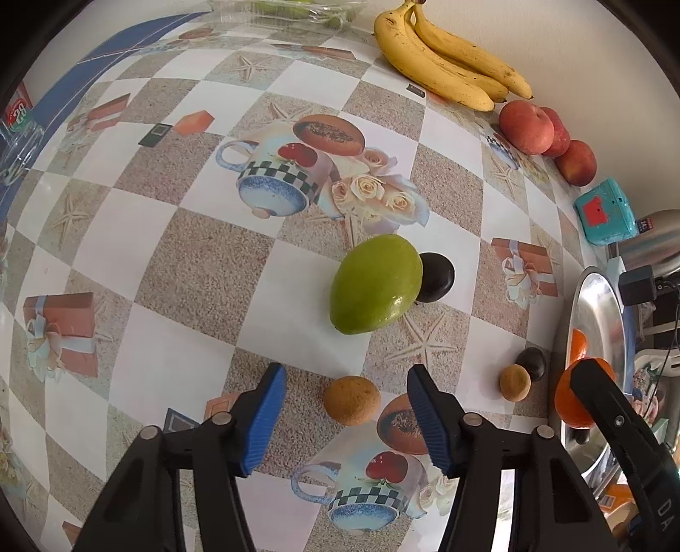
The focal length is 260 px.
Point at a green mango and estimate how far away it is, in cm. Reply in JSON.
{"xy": [376, 290], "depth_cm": 11.1}
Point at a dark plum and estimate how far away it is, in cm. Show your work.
Location: (436, 277)
Edges: (434, 301), (438, 253)
Size in the image = √((438 − 434)² + (301 − 253)²) = 48 px
Real size ≈ 2.6 cm
Distance = focal length × real size ÷ size in the image = 260 × 2.6 ÷ 48 = 14.1 cm
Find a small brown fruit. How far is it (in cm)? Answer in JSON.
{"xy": [351, 399], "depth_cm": 10.8}
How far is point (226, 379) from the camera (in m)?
0.116
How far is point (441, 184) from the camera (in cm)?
17.4
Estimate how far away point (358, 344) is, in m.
0.137
